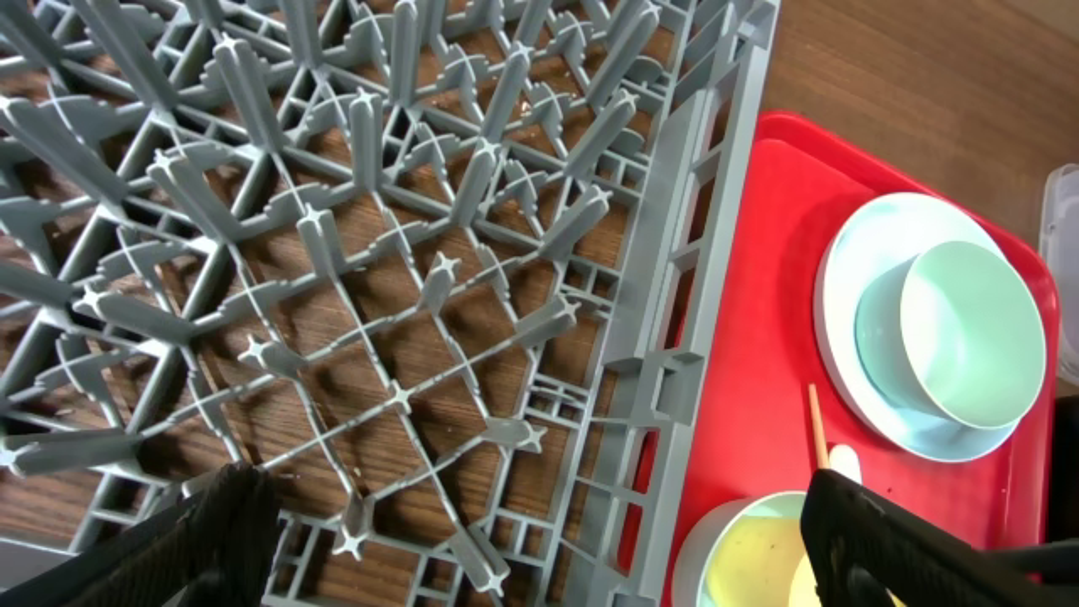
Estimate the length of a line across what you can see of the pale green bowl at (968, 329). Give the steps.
Real size ≈ 12.0 cm
Edges: (876, 384), (1034, 304)
Size in pixels = √((1034 - 876)² + (384 - 304)²) = 177 px
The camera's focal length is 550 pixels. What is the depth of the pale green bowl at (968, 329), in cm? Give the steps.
Distance = focal length · real size / size in pixels = 550 · 12.0 / 177 = 37.3 cm
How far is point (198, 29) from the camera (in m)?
0.274
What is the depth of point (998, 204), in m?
0.440
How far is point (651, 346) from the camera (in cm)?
26.2
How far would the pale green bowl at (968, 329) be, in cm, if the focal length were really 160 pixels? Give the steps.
Distance = focal length · real size / size in pixels = 160 · 12.0 / 177 = 10.8 cm
